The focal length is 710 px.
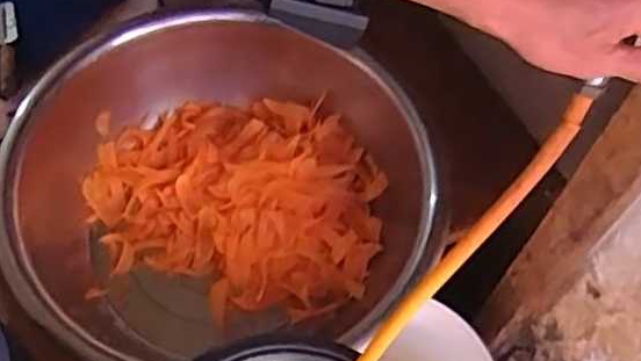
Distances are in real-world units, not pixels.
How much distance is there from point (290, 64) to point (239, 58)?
79 millimetres

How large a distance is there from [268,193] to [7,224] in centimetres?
33.9

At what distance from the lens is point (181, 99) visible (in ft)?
3.607

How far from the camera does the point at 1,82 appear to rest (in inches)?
38.17

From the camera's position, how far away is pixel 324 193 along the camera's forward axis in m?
0.961

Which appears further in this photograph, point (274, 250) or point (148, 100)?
point (148, 100)

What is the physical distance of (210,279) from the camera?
3.193 feet

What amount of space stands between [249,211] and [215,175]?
0.258ft

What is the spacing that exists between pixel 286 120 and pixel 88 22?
1.179ft

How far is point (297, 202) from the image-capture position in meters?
0.953

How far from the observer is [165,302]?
0.959 meters

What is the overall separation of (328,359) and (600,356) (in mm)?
474

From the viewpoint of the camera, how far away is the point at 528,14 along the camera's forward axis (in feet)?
1.520

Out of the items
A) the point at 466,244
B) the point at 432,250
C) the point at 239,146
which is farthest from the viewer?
the point at 239,146

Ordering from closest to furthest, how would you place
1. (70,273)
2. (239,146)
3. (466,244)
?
(466,244), (70,273), (239,146)

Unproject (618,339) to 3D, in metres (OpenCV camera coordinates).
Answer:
(0.369, 0.199, 0.950)

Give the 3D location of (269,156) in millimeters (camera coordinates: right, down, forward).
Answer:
(-73, -35, 1010)

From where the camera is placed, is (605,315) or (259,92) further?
(259,92)

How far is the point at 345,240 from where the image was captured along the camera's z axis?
37.73 inches

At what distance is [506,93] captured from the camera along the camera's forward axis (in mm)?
1145

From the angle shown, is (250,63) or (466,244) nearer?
(466,244)

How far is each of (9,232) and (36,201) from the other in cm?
29.1

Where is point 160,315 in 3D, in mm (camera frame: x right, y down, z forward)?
(-216, 182, 944)
